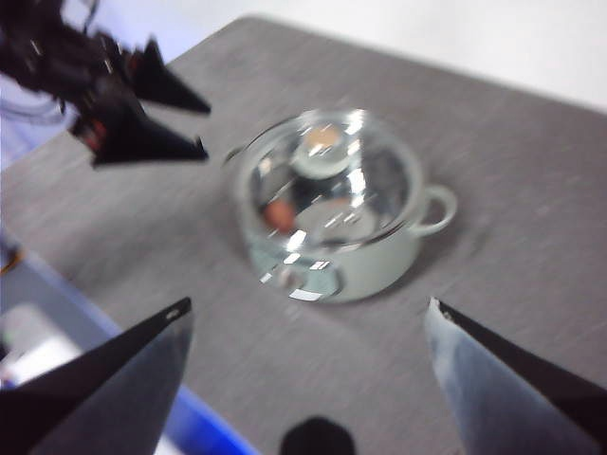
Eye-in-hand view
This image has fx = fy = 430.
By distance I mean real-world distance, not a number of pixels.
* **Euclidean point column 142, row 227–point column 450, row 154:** 51.1 centimetres
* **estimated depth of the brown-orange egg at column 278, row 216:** 61.0 centimetres
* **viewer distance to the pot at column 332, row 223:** 62.1 centimetres
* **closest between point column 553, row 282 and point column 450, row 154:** Point column 553, row 282
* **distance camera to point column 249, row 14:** 110.5 centimetres
